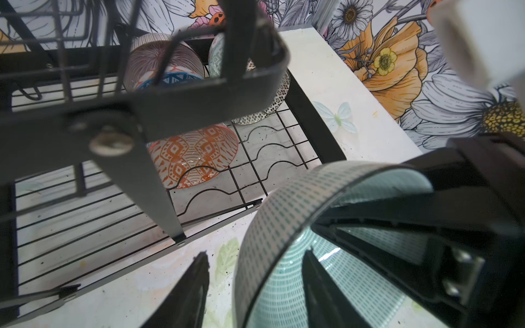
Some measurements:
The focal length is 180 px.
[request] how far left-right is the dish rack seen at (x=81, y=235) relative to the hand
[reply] Maybe 210 mm to the left.
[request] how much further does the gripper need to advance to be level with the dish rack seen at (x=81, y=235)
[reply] The dish rack seen at (x=81, y=235) is 101 mm ahead.
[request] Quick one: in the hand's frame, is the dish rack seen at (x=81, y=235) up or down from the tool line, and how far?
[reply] The up/down move of the end effector in its own frame that lines it up with the dish rack seen at (x=81, y=235) is 91 mm down.
